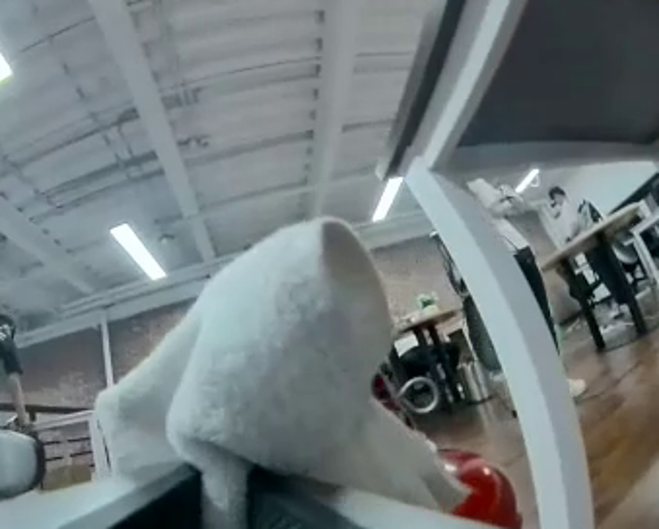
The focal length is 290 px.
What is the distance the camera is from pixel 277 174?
3482 millimetres

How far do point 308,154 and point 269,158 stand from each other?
0.477m

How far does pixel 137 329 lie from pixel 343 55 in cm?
417.4

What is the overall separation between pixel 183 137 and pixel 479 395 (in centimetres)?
329.0

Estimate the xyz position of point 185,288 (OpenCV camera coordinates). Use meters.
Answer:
(-2.115, 0.326, 3.998)

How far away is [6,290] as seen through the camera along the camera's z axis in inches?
97.82

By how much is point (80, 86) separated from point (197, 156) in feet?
4.233

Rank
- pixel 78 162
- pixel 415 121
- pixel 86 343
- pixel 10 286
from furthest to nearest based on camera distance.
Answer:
pixel 86 343
pixel 10 286
pixel 78 162
pixel 415 121

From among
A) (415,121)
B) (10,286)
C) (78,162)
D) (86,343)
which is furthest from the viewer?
(86,343)

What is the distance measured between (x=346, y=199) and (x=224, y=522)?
4.442 metres

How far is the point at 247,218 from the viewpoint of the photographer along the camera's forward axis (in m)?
3.969

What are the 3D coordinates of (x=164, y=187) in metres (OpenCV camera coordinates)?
(-1.729, -0.906, 2.843)

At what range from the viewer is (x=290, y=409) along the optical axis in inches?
3.00

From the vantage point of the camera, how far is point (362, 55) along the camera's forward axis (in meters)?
2.601

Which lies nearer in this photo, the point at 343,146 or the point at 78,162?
the point at 78,162

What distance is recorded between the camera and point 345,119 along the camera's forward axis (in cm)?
322.0

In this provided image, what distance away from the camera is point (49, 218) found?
225.3 cm

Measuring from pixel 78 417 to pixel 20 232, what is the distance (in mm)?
2059

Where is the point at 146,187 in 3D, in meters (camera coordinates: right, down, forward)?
(-1.873, -0.899, 2.711)

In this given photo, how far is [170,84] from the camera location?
78.72 inches

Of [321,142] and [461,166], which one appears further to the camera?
[321,142]

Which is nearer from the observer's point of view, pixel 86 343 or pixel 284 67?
pixel 284 67

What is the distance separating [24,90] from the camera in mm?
1281
